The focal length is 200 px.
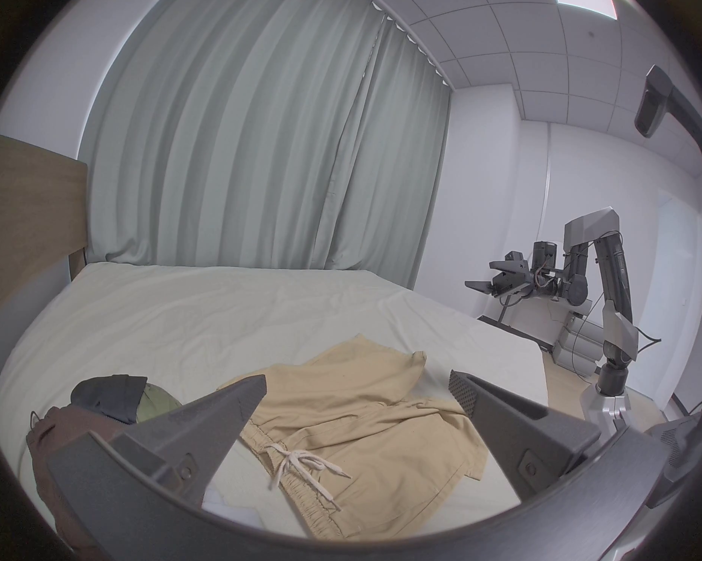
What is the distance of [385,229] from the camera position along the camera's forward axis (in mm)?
1761

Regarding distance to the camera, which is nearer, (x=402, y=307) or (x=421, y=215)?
(x=402, y=307)

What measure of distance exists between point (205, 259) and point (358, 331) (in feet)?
3.049

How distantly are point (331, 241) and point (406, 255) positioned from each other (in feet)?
3.162

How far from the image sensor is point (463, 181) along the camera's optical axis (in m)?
1.857

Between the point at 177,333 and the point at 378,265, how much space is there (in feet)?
5.604

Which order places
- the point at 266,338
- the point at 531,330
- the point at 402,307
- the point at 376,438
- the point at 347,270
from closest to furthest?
the point at 376,438 < the point at 266,338 < the point at 402,307 < the point at 347,270 < the point at 531,330

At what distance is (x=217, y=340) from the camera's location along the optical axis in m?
0.420

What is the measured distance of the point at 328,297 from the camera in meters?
0.918

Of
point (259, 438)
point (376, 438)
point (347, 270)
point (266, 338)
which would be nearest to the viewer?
point (259, 438)

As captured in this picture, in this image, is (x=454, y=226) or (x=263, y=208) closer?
(x=263, y=208)

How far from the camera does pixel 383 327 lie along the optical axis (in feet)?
2.380

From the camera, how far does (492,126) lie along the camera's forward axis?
1533 millimetres

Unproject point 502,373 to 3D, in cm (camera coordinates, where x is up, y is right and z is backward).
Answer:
(-32.3, 52.0, -52.4)

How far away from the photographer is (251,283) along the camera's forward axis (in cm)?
85.5

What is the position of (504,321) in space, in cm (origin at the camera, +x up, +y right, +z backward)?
(-51.0, 191.4, -201.1)

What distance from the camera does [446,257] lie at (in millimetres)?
2075

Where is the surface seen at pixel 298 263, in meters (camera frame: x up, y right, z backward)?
(0.125, -0.382, -1.384)

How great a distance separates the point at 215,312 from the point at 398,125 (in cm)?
189.2

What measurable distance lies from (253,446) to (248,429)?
26 millimetres

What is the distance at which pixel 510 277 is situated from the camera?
0.355 m

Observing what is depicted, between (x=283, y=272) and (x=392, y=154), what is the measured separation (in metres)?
1.334
